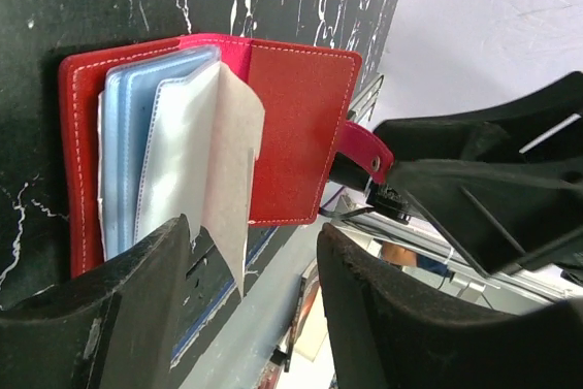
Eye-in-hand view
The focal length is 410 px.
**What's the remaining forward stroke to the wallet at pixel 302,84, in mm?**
83

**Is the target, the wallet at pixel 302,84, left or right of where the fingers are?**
right

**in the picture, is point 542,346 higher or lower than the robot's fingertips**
lower

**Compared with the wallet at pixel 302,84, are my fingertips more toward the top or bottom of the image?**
bottom

